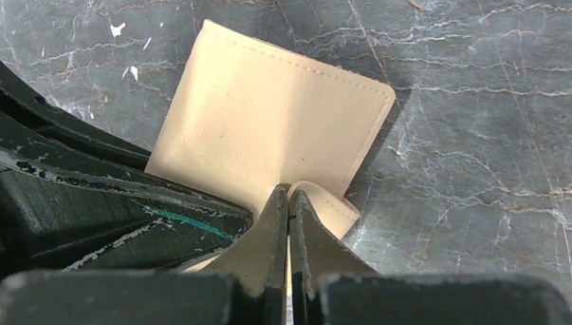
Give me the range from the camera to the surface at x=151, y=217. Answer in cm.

13.7 centimeters or so.

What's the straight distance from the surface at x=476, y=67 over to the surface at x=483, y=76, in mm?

Estimated: 4 millimeters.

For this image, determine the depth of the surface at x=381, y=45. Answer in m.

It's roughly 0.157 meters from the lens.

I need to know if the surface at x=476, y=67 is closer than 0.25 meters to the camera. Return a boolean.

True

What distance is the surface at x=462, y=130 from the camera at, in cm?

14.9 centimeters.

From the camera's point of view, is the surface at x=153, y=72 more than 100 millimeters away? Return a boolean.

True

